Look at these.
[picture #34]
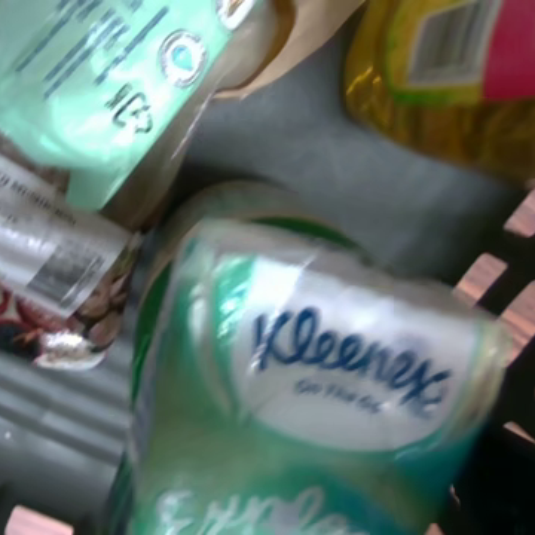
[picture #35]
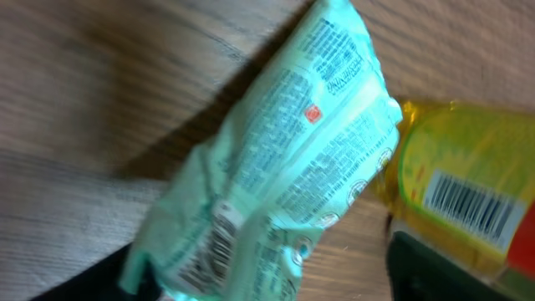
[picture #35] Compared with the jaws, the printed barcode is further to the right in the image.
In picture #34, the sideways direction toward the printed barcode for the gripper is left.
